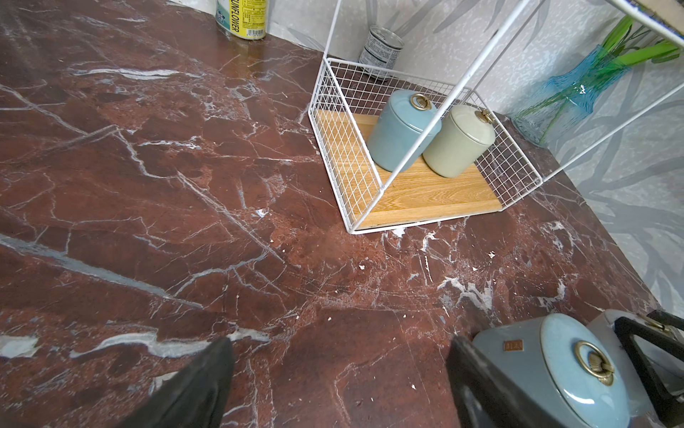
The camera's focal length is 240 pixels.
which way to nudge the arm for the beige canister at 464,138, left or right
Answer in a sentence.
Relative to the end effector, the beige canister at 464,138 falls on the right.
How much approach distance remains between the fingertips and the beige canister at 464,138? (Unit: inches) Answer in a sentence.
The approach-axis offset between the TCP and the beige canister at 464,138 is 10.7 in.
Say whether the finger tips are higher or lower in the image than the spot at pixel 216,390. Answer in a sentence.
In the image, the finger tips appear higher than the spot at pixel 216,390.
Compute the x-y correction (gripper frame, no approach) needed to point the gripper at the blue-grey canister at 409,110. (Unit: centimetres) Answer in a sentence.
To line the gripper up with the blue-grey canister at 409,110 in its own frame, it should move 8.3 cm to the right and 6.1 cm up.
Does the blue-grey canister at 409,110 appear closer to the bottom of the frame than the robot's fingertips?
No.
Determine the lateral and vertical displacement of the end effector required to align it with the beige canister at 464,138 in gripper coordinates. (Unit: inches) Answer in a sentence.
Aligning the claw with the beige canister at 464,138 in the gripper's frame takes 6.7 in to the right and 1.0 in up.
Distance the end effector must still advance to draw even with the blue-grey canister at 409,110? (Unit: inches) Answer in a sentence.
Only counting the approach direction, the blue-grey canister at 409,110 is forward of the fingertip plane by 9.6 in.
